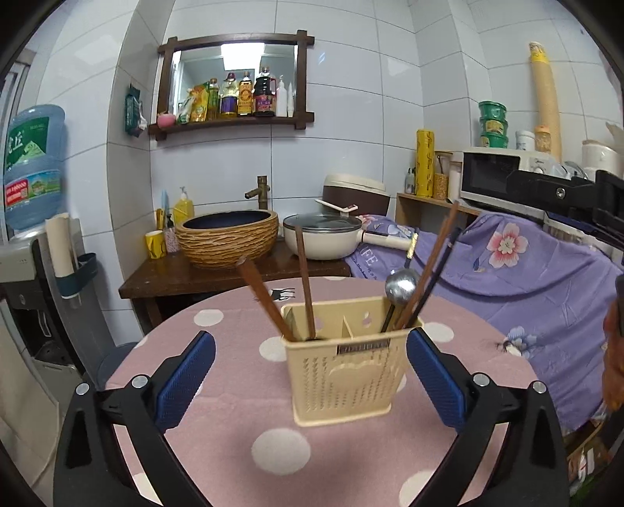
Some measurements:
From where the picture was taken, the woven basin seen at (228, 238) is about 0.681 meters away.
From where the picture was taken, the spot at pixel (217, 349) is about 0.399 meters away.
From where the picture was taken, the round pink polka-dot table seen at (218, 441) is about 0.225 meters away.
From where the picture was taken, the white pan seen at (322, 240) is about 0.748 meters away.
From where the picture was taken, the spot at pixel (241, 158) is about 0.994 meters away.
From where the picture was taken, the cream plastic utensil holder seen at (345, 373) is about 0.223 meters away.
